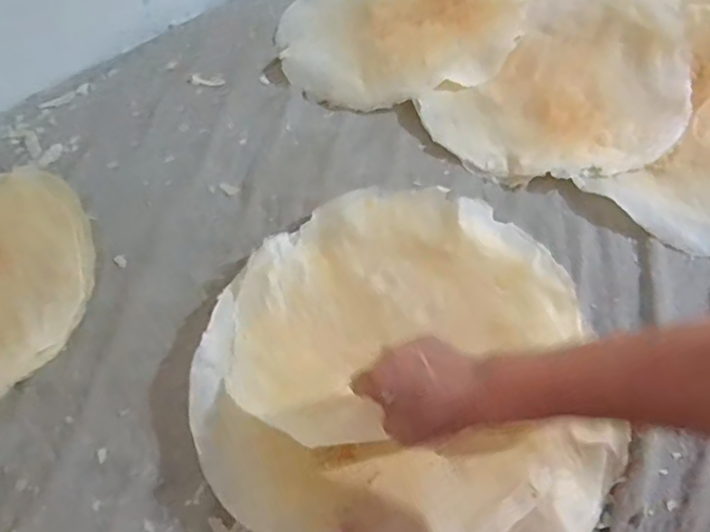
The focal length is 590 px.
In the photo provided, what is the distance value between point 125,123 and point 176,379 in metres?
0.415

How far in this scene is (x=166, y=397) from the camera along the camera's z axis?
62.8 centimetres

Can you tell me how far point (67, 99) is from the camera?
889mm

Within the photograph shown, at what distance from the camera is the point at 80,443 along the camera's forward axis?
0.618 metres

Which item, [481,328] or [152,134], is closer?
[481,328]

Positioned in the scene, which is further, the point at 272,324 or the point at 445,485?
the point at 272,324

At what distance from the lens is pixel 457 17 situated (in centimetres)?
88.0

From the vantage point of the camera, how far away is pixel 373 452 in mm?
561

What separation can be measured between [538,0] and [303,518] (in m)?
0.779

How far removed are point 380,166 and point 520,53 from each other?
27.7 cm

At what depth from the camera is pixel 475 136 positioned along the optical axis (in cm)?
76.6

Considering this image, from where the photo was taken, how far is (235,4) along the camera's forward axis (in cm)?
98.9

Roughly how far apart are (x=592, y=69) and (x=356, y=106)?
0.332 meters

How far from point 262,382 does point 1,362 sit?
298 mm

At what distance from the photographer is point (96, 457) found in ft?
1.980

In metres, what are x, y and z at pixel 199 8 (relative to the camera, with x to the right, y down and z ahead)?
(-0.257, -0.428, 0.978)

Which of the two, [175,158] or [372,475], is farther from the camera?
[175,158]

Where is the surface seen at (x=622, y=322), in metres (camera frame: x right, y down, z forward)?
(0.290, 0.062, 0.621)

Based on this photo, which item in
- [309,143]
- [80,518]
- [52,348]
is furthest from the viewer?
[309,143]

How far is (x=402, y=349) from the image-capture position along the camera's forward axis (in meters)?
0.468

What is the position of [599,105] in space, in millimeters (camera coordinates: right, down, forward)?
(327, -215, 761)

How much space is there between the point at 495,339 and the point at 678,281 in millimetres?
220

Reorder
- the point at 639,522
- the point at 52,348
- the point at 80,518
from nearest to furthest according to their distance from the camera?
the point at 639,522, the point at 80,518, the point at 52,348
